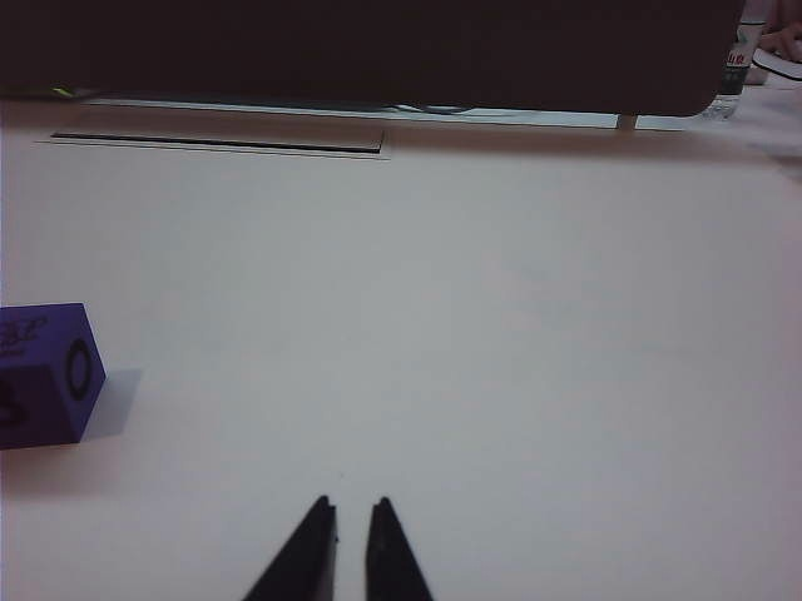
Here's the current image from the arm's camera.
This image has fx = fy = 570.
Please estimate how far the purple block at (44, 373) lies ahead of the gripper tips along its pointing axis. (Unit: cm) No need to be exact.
13 cm
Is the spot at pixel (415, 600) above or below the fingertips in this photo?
below
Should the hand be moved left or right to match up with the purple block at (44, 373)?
left
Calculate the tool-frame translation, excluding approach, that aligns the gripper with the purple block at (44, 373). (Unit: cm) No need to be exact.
15 cm left; 8 cm down
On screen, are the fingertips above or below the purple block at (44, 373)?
below
